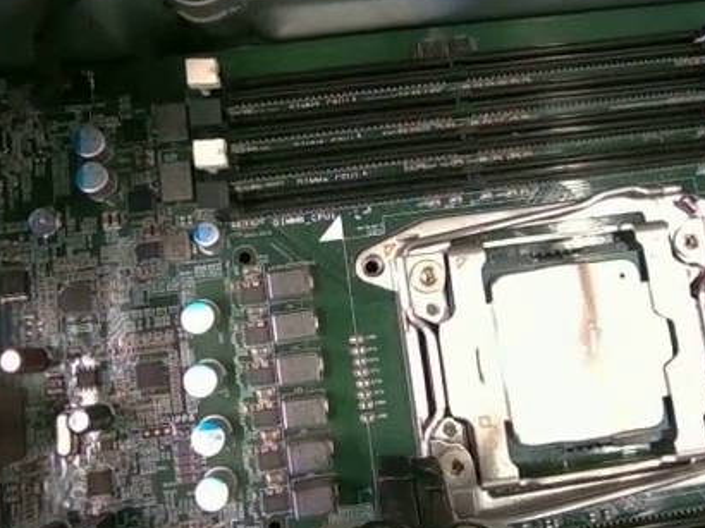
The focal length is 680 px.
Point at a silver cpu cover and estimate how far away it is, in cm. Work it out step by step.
Position in the image: (578, 384)
Edges: (539, 208), (599, 501)
Size in the image = √((599 - 539)² + (501 - 208)²) = 299 px
Physical size ≈ 7.5 cm
Depth = focal length · physical size / size in the image = 680 · 7.5 / 299 = 17.1 cm
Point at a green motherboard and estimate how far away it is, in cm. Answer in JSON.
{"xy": [88, 277], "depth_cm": 17.2}
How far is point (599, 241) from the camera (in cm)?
17.6
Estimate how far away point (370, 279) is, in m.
0.174
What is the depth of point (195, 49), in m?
0.183
